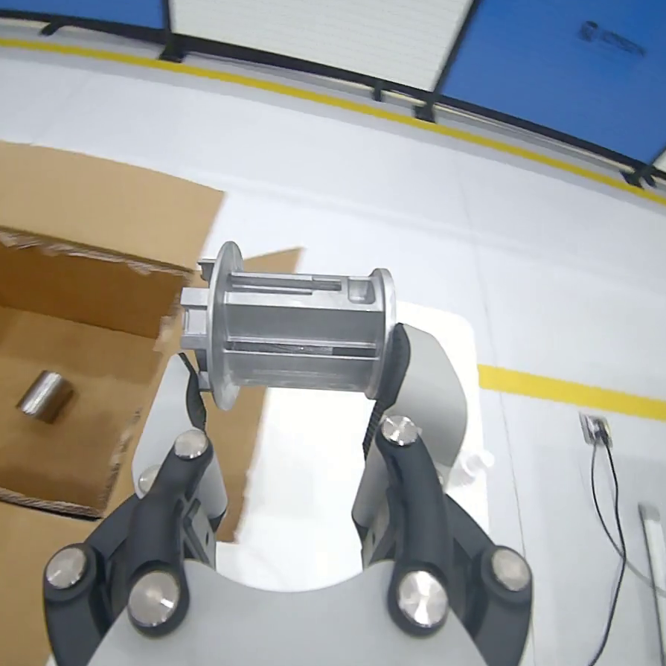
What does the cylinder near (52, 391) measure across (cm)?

It's about 4.2cm across.

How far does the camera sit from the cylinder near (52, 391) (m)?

Looks like 0.405m.

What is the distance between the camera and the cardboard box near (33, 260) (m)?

Roughly 0.374m from the viewpoint.

